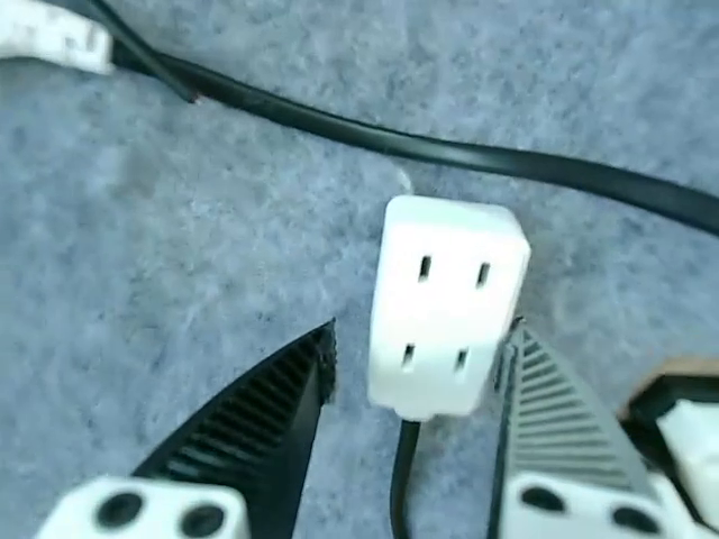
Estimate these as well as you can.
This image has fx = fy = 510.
What would a ruler say the socket at <444, 297> is, lengthwise? Reply in plain English. About 53 millimetres, I think.
How far should the jaws open to grab the socket at <444, 297>? Reply in plain English. Looks like 30 millimetres.
i need the depth for the socket at <444, 297>
Reply in plain English. About 109 millimetres from the camera.
